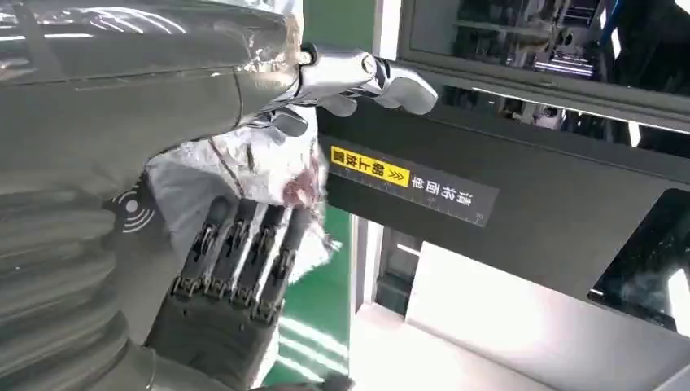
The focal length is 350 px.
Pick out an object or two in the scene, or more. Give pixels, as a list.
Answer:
- parcel [237, 166]

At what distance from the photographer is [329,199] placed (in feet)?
1.49

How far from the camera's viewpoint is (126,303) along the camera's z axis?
371mm
